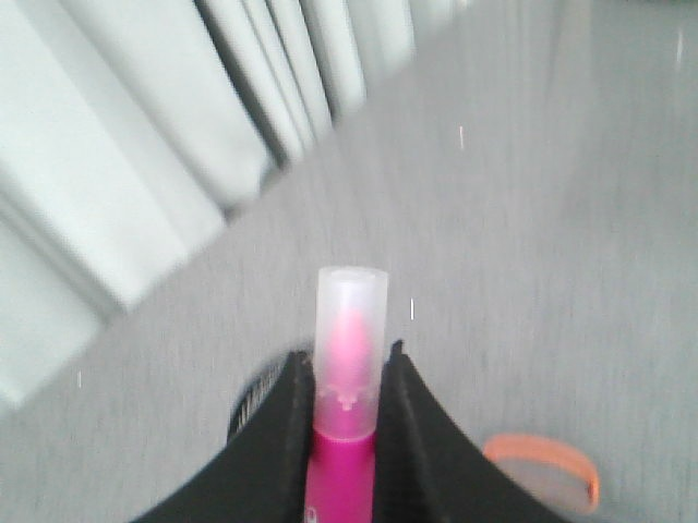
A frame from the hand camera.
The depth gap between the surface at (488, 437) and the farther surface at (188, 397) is 7.3 centimetres.
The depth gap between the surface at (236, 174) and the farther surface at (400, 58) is 14.0 centimetres.
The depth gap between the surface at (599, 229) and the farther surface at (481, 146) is 11.2 centimetres.
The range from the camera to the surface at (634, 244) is 40.9 centimetres.
